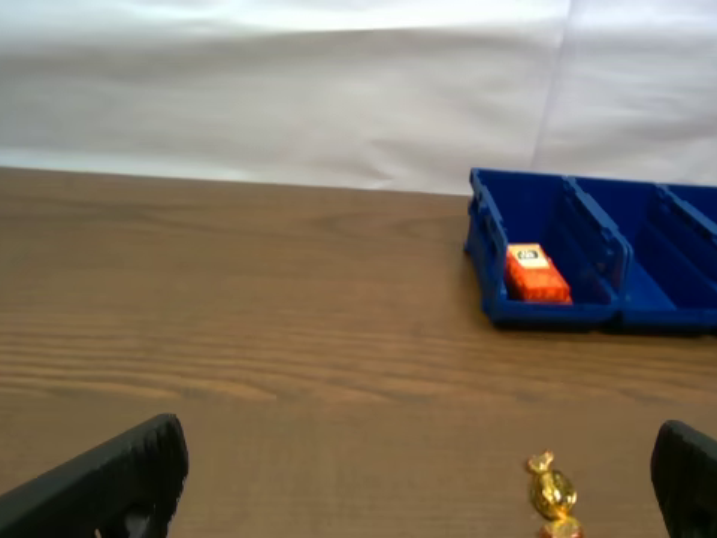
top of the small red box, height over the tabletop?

5.1 centimeters.

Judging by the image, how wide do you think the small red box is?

4.4 centimeters.

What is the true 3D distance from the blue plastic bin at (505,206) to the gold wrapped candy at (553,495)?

29.4 centimeters.

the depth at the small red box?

38.5 centimeters.

